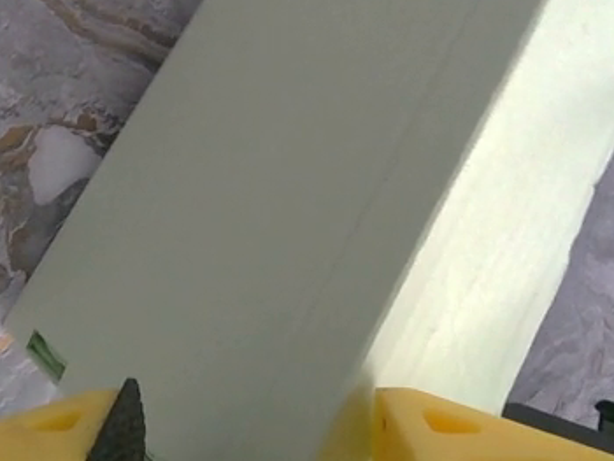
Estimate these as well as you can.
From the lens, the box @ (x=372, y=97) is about 11.5 centimetres away.
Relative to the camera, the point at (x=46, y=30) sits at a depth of 16.1 centimetres.
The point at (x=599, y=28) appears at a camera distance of 11.3 centimetres.
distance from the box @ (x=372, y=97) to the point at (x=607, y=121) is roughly 4.1 centimetres
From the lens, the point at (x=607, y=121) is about 12.1 centimetres away.
